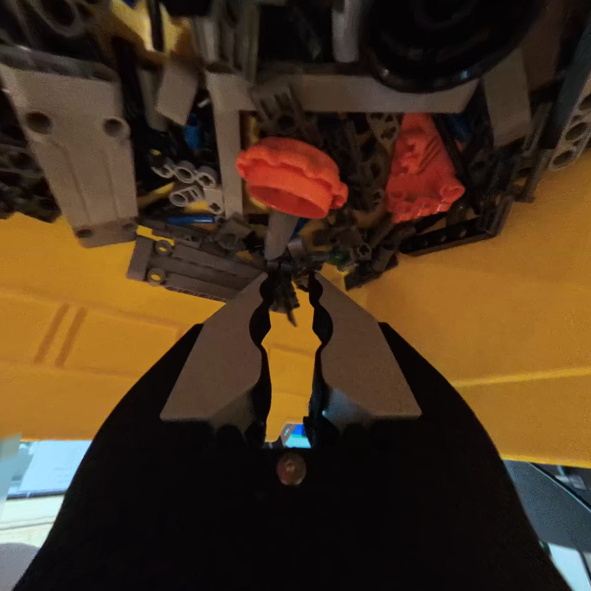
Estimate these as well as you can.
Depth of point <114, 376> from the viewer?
4.3 in.

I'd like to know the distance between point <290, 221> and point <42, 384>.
4.6 in.

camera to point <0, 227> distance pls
3.9 in.

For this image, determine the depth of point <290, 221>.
4.3 in.

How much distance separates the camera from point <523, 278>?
3.6 in.

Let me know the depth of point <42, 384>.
3.8 in.

